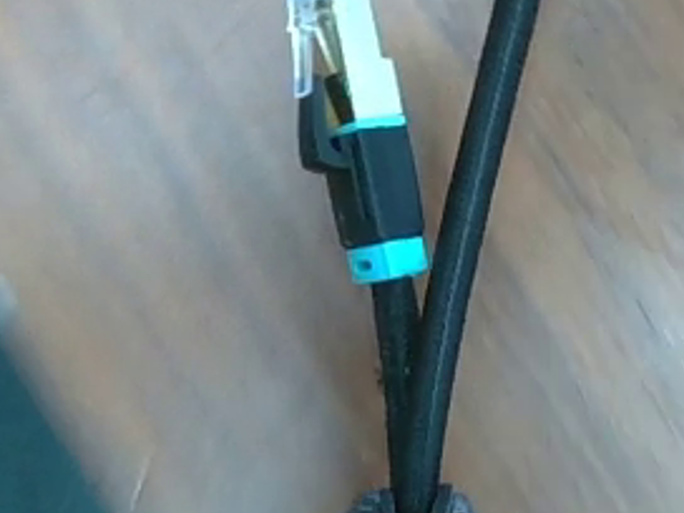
Has the surface at [577, 333] got more than 10 in of space between it and the camera? -> No
Let me know the depth of the surface at [622, 451]. [inches] A rough figure will do. -> 6
I want to know how far the surface at [33, 323] is from the surface at [76, 169]. [inches] A rough figure will do. -> 1
Let me know the depth of the surface at [159, 96]. [inches] A rough figure will do. -> 7
How far is the surface at [49, 479] from me, looking through this camera in inches? A rough figure will do. -> 7
Let me know the depth of the surface at [546, 126]. [inches] A rough figure will do. -> 6
For this image, determine the depth of the surface at [33, 323]. [inches] A rough figure will do. -> 7
i need the depth for the surface at [76, 169]
[inches] A rough figure will do. -> 7
